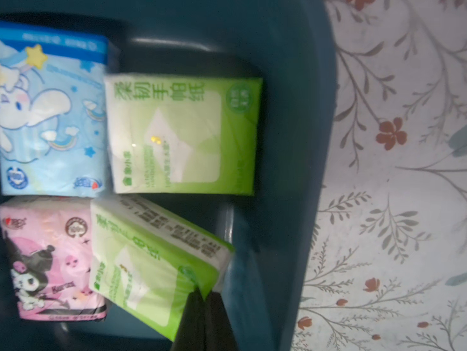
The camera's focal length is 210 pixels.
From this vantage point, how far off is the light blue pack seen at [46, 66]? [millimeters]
about 92 mm
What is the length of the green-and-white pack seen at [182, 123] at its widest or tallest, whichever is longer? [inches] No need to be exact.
about 3 in
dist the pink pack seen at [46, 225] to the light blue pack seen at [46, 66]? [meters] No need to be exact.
about 0.07 m
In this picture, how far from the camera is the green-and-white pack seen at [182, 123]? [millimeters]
about 95 mm
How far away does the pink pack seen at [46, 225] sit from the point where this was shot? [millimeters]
about 114 mm
